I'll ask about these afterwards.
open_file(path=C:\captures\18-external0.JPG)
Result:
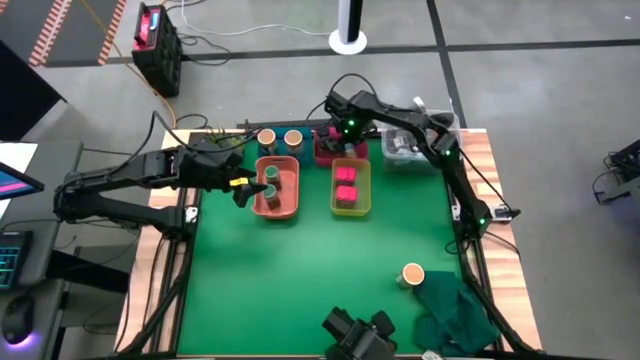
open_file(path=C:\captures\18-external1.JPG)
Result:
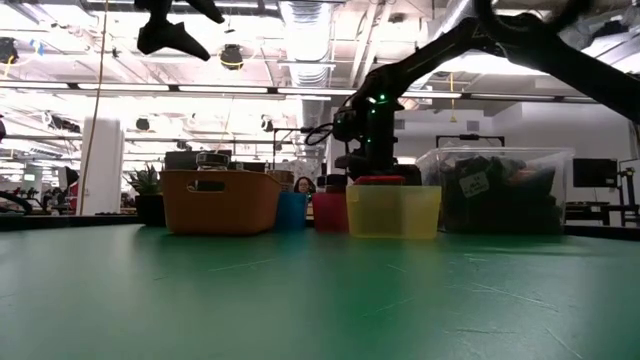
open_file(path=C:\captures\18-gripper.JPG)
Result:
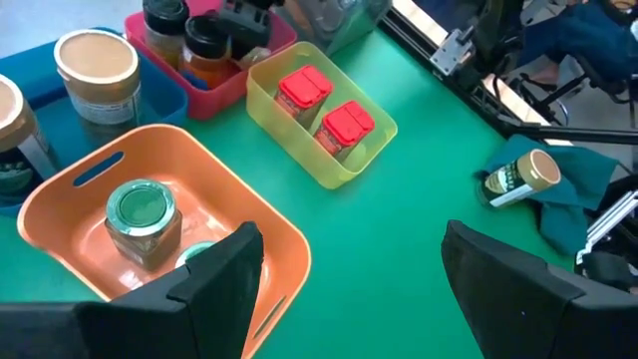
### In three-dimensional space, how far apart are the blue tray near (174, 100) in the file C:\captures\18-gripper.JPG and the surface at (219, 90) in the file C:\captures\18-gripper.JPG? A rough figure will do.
51 mm

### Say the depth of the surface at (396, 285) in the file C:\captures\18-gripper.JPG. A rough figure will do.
415 mm

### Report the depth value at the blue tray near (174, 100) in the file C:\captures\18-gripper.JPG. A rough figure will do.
355 mm

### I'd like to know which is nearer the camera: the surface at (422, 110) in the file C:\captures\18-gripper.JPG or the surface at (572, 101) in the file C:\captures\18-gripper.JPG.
The surface at (422, 110) in the file C:\captures\18-gripper.JPG

